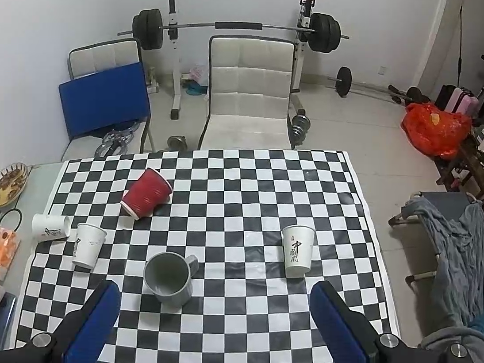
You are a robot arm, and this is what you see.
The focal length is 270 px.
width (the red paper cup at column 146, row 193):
3.3 inches.
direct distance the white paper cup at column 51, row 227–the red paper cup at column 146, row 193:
10.1 inches.
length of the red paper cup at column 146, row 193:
4.6 inches.
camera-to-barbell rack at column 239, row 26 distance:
63.6 inches.
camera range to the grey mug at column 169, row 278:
20.2 inches.
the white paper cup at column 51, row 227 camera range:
22.8 inches.
